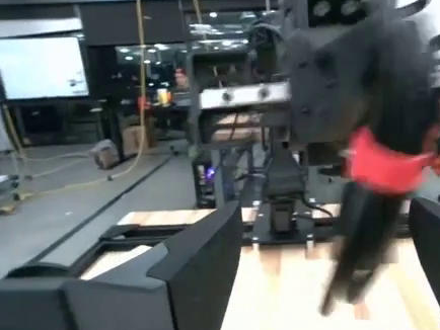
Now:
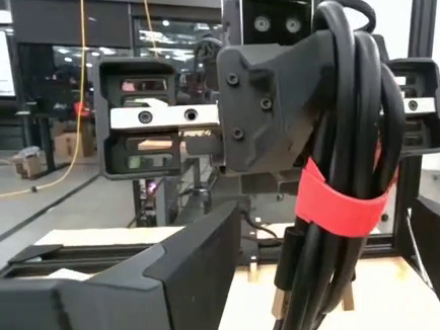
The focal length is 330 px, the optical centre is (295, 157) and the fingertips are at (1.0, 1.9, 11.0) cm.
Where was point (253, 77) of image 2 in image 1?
[318, 57]
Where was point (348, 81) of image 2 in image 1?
[399, 56]
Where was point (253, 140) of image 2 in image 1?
[318, 112]
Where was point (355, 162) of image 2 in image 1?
[403, 128]
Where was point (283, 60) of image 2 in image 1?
[343, 40]
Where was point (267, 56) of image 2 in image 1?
[329, 37]
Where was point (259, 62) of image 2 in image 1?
[322, 43]
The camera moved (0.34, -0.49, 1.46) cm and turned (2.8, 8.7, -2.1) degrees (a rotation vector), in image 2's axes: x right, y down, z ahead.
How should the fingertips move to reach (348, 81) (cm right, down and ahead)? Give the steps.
Same point in image 1: (399, 56)
Lens distortion: small
Corrected for the turn = (399, 56) rotated by (-2.8, -8.7, 2.1) degrees = (348, 79)
Disparity in y = 79 - 81 = -2 px, too small to triangulate
Depth: about 9.4 cm
Right of the camera = (x - centre x) * depth / focal length = (348 - 295) * 9.4 / 330 = 1.5 cm
Down from the camera = (y - centre y) * depth / focal length = (81 - 157) * 9.4 / 330 = -2.2 cm
From the fingertips = (right, down, depth) - fingertips = (1.5, -2.2, 9.4) - (1.0, 1.9, 11.0) = (0.5, -4.1, -1.6) cm
Between the fingers? no
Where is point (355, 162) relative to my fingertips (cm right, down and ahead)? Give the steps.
Same point in image 1: (403, 128)
Lens distortion: small
Corrected for the turn = (403, 128) rotated by (-2.8, -8.7, 2.1) degrees = (350, 148)
Disparity in y = 148 - 162 = -14 px
Pixels from centre = 148 - 157 = -9 px
Depth = (focal length * move down - pixels from centre * move ahead) / disparity = (330 * (-0.49) - (-9) * 1.46) / (-14) = (-161.7 - (-13.14)) / (-14) = -148.56 / (-14) = 10.6 cm
Right of the camera = (x - centre x) * depth / focal length = (355 - 295) * 10.6 / 330 = 1.9 cm
Down from the camera = (y - centre y) * depth / focal length = (162 - 157) * 10.6 / 330 = 0.2 cm
From the fingertips = (right, down, depth) - fingertips = (1.9, 0.2, 10.6) - (1.0, 1.9, 11.0) = (0.9, -1.7, -0.4) cm
Between the fingers? maybe
